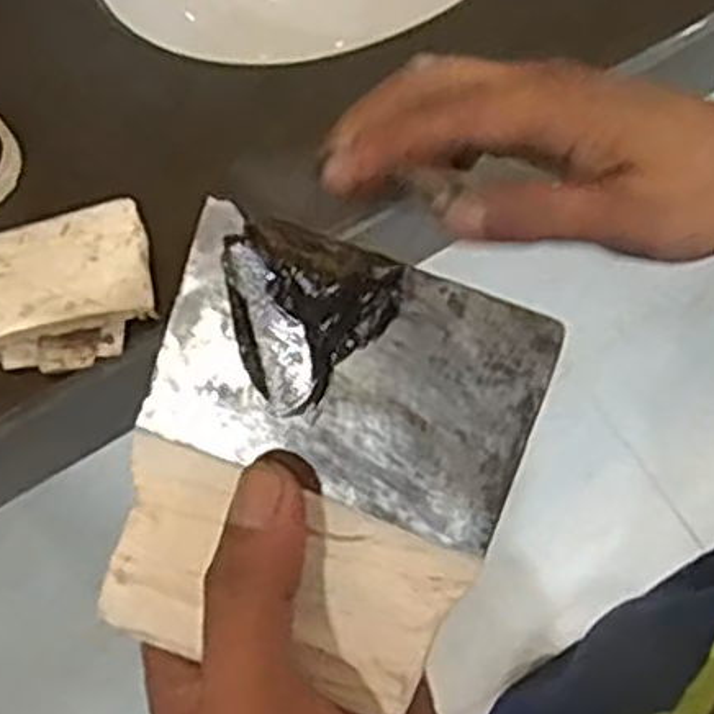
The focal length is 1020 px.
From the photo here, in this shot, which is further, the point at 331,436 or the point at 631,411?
the point at 631,411

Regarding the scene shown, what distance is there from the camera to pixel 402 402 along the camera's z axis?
241 millimetres

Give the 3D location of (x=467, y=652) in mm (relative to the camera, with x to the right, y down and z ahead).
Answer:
(158, 421, 1455)

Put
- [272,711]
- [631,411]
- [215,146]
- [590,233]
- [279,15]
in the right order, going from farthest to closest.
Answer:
[631,411]
[279,15]
[215,146]
[590,233]
[272,711]

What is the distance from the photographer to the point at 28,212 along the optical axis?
772mm

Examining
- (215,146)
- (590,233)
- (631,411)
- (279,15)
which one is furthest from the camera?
(631,411)

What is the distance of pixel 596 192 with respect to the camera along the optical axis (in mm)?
333

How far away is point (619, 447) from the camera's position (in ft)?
4.949

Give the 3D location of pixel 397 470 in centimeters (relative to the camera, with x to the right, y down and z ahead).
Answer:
(1.0, 2.7, 24.4)

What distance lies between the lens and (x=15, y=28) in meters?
0.838

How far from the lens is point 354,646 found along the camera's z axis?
249 mm

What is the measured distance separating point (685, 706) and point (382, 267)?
9.03 inches

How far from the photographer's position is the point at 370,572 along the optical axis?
247 millimetres

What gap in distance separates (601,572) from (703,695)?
1142 millimetres

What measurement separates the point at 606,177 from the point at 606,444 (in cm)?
121.1

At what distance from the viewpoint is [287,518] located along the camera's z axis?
235 millimetres

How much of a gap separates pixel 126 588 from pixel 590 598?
1.313 m

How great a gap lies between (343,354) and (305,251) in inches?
1.03

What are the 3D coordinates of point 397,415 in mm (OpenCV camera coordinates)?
(10, 14, 242)

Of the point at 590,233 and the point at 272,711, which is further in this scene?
the point at 590,233

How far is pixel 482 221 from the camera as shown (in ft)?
1.134

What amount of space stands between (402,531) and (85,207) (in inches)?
22.85

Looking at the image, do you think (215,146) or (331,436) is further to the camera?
(215,146)
